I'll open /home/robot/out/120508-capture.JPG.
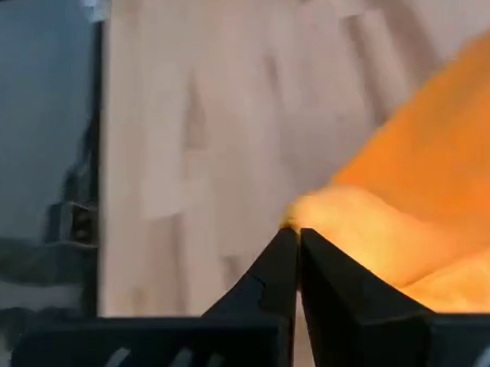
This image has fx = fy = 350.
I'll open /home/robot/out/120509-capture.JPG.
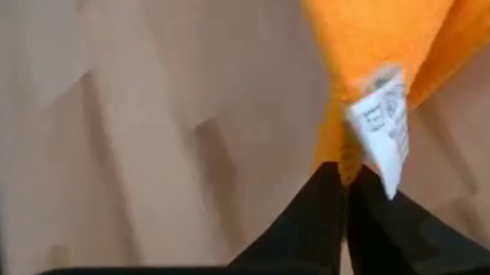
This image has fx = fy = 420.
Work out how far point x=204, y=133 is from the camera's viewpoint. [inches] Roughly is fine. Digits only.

6

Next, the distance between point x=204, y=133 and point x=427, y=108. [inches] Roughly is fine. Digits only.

3

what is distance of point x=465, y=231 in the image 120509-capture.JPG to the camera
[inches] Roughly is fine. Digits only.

4

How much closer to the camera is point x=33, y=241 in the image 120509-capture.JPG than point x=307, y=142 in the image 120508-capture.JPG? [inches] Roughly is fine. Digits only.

6

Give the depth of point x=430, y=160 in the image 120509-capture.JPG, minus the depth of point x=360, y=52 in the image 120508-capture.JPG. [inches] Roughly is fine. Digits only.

-11

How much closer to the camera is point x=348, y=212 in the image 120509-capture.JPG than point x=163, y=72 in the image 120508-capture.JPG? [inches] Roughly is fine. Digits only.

14

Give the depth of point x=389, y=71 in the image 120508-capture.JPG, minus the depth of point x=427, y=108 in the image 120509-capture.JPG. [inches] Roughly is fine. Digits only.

10

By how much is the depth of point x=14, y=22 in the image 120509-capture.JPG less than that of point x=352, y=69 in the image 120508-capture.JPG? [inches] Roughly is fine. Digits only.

5

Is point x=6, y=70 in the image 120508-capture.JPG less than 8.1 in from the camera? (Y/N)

N

